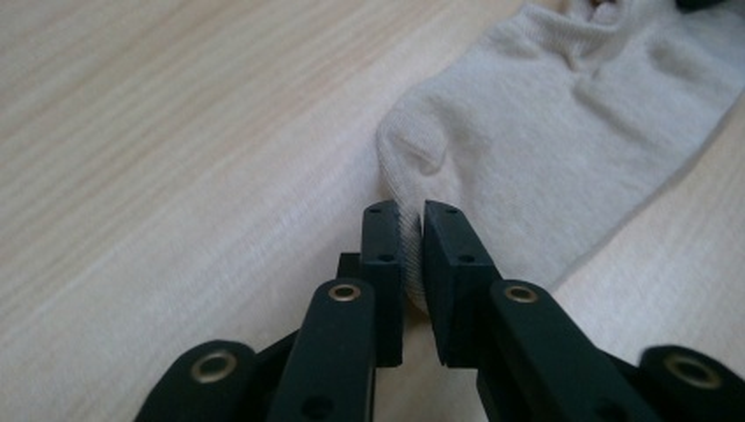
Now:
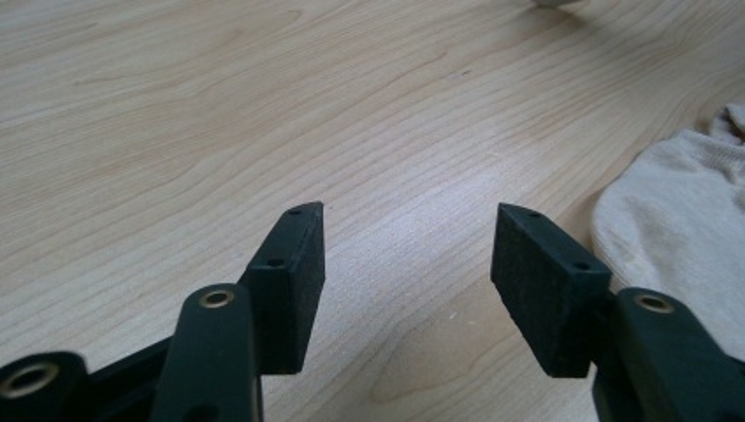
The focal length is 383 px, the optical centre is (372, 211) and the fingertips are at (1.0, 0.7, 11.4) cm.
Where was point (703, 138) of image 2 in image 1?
[546, 14]
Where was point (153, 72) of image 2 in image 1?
out of view
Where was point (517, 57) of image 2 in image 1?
out of view
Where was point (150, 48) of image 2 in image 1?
out of view
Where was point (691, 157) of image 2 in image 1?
[531, 40]
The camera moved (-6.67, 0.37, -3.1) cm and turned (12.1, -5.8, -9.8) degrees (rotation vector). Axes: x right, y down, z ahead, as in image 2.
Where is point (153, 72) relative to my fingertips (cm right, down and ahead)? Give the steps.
Same point in image 1: out of view, so can't triangulate
Depth: about 21.8 cm
Right of the camera: about -12.6 cm
Down from the camera: about -8.0 cm
Offset = (right, down, depth) - fingertips = (-12.6, -8.0, 21.8) - (1.0, 0.7, 11.4) = (-13.6, -8.7, 10.4) cm
Would closing now pinch that exact spot? no
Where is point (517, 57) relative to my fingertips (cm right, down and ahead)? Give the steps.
Same point in image 1: out of view, so can't triangulate
Depth: about 23.0 cm
Right of the camera = (x - centre x) * depth / focal length = (517 - 372) * 23.0 / 383 = 8.7 cm
Down from the camera = (y - centre y) * depth / focal length = (57 - 211) * 23.0 / 383 = -9.2 cm
Offset = (right, down, depth) - fingertips = (8.7, -9.2, 23.0) - (1.0, 0.7, 11.4) = (7.7, -9.9, 11.6) cm
Would closing now pinch that exact spot? no
